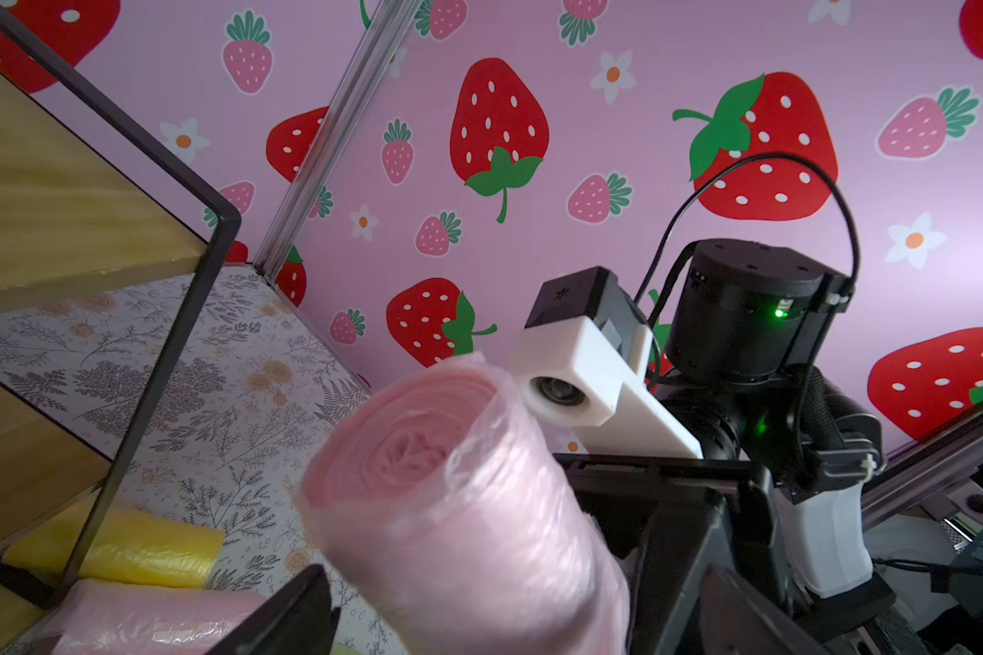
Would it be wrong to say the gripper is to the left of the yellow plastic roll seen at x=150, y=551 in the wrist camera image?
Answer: Yes
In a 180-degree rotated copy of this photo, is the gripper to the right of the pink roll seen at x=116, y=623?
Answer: No
